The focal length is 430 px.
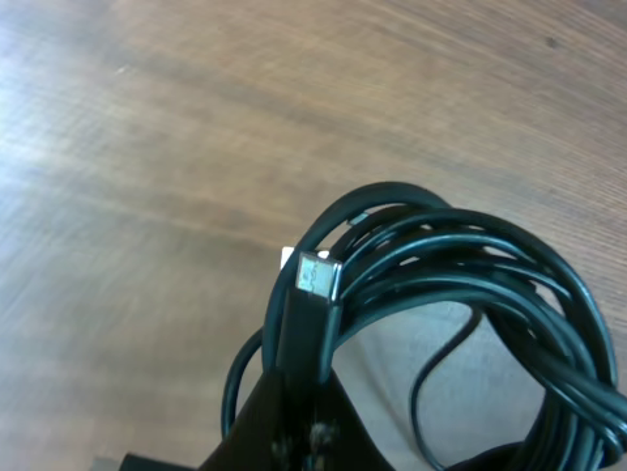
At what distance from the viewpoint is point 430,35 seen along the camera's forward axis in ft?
0.625

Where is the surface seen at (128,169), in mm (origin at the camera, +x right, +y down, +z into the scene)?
(-69, -25, 155)

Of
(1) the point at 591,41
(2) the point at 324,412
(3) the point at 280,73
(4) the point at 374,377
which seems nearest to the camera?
(2) the point at 324,412

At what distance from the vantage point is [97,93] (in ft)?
0.493

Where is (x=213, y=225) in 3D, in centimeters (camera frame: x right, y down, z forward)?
(-3.9, -0.4, 16.6)

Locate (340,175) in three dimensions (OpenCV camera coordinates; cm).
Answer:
(1.1, -2.5, 18.1)

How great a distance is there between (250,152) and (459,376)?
0.473 feet

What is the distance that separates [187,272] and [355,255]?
0.295ft

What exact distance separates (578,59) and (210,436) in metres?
0.250

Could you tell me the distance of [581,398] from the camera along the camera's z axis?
0.104 metres

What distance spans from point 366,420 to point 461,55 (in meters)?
0.172

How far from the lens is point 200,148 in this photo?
0.163m

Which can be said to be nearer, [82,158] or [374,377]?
[82,158]

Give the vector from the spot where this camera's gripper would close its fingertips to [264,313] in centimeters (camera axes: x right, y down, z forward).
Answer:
(-1.7, -0.2, 7.9)

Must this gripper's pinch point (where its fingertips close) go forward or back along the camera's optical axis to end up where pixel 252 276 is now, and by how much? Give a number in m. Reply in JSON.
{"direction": "forward", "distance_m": 0.077}

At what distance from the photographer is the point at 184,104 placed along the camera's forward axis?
0.524 feet

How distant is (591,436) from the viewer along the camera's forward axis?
10.6cm

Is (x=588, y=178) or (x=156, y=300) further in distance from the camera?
(x=588, y=178)

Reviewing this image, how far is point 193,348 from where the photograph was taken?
16.7cm

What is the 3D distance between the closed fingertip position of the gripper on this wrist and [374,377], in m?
0.106

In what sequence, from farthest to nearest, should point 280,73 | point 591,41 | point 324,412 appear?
point 591,41 > point 280,73 > point 324,412

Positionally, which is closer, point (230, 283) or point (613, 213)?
point (230, 283)

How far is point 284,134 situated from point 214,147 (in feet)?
0.093

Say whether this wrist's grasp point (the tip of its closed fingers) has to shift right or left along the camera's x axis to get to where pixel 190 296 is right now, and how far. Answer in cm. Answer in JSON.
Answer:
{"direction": "left", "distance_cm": 4.5}

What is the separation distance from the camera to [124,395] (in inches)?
6.28

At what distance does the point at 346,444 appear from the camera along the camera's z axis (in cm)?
6.1

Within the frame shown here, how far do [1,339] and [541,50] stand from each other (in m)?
0.264
